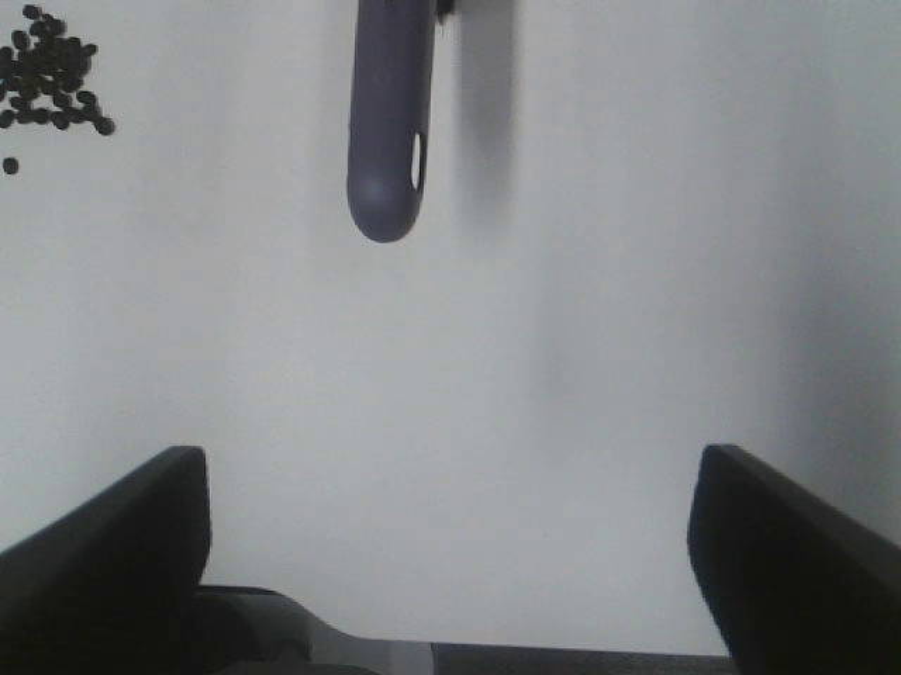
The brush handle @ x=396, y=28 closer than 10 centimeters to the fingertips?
No.
